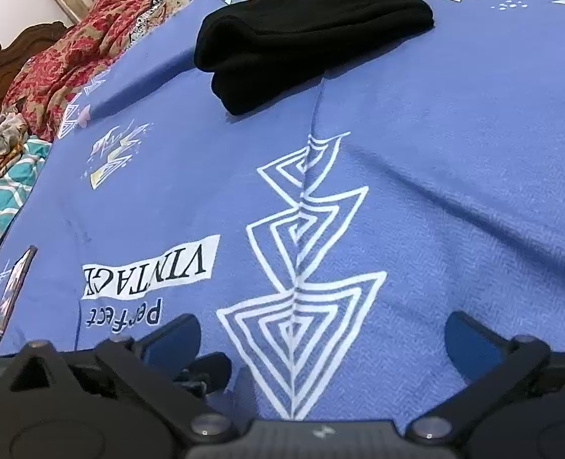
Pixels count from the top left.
Given the spot at pixel <355, 139> and the blue printed bedsheet seen at <530, 156>, return the one farther from the camera.
spot at pixel <355, 139>
How far from the spot at pixel <195, 158> is the blue printed bedsheet seen at <530, 156> (inches)? Leave out the unit.
11.5
which one closer to camera, the spot at pixel <364, 193> or the spot at pixel <166, 300>?
spot at pixel <364, 193>
Let me know the depth of the spot at pixel <195, 158>. In inches, please. Leave out the unit.
14.0
